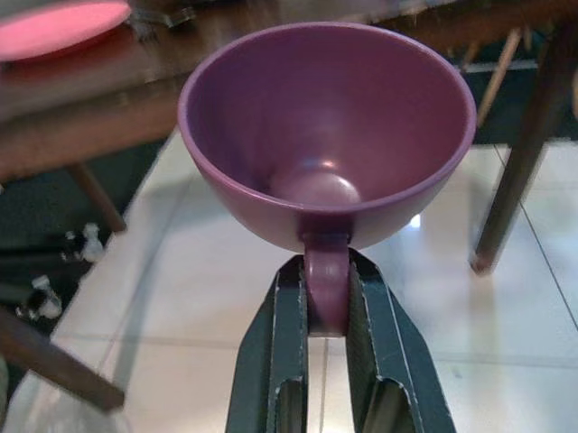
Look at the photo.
**Question:** To grasp the purple cup, what opening width is needed?
**Answer:** 7.6 cm

